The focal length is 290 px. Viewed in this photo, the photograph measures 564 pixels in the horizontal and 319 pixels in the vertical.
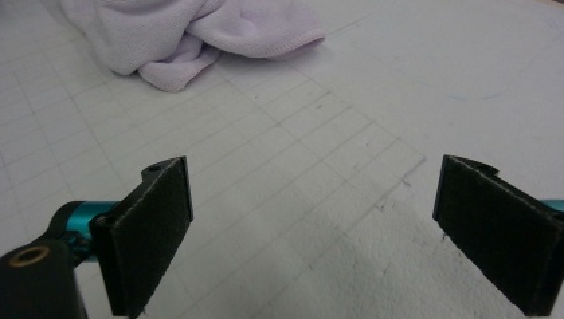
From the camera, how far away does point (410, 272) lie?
0.428 feet

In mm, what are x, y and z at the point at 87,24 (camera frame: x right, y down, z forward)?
(-164, -114, 245)

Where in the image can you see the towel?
[191,32]

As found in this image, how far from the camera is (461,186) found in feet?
0.279

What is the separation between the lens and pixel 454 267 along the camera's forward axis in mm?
132

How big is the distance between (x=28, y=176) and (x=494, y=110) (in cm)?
29.2

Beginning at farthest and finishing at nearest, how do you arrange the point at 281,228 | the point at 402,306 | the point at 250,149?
the point at 250,149 → the point at 281,228 → the point at 402,306

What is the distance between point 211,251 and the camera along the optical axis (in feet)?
0.447

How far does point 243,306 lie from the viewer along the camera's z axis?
0.122m

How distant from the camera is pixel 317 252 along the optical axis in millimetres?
136

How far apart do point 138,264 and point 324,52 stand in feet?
0.700

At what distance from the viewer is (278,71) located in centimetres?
22.1

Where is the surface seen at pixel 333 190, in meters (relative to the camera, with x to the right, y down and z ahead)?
(0.028, 0.017, 0.157)

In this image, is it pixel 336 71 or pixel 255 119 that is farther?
pixel 336 71

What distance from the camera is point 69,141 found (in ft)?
0.588

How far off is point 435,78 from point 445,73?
1.1 cm

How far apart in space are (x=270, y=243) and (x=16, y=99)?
0.209 meters

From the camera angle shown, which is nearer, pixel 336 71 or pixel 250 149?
pixel 250 149
